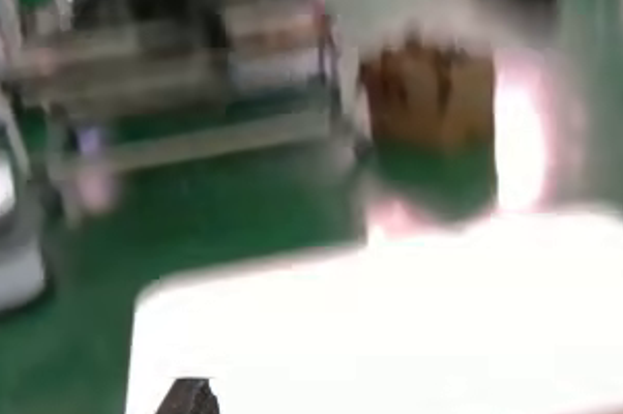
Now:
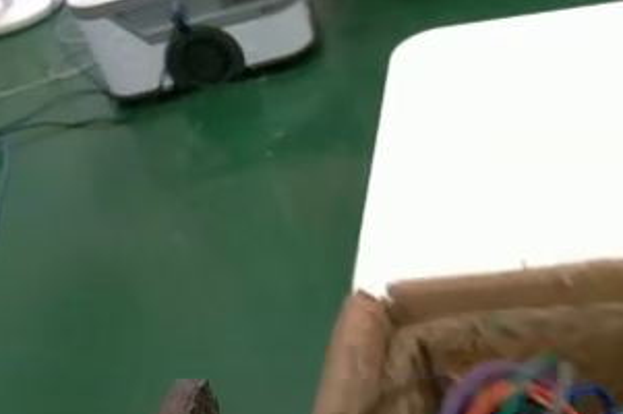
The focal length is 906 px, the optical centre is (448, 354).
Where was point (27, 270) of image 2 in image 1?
out of view
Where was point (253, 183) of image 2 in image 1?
out of view
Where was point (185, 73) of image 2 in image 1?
out of view
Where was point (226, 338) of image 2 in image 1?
out of view
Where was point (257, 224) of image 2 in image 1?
out of view
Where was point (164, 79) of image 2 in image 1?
out of view
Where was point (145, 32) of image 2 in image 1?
out of view
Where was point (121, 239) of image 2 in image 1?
out of view
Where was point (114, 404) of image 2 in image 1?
out of view
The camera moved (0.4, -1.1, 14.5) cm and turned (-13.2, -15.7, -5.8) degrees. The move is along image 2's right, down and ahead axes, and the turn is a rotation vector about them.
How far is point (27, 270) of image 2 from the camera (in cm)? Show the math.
Same point in image 1: out of view, so can't triangulate
Depth ≈ 204.8 cm
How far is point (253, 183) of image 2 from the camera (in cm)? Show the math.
Same point in image 1: out of view, so can't triangulate
Depth ≈ 211.5 cm
